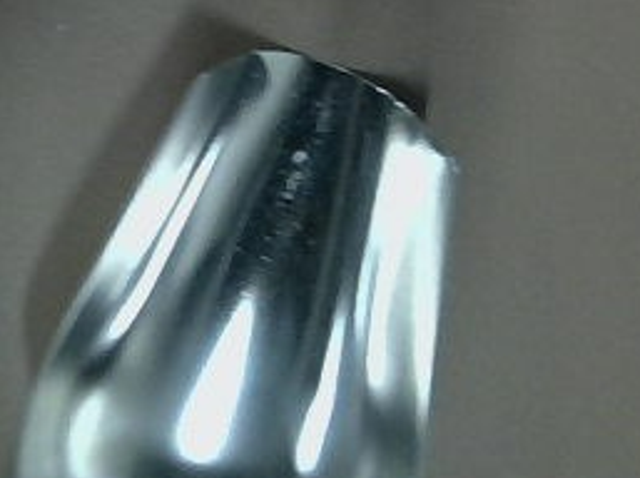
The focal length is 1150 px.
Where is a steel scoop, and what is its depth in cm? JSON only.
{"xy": [220, 451], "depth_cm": 28.7}
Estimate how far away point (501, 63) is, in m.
0.307
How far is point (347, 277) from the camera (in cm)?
29.1
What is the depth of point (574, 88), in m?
0.309
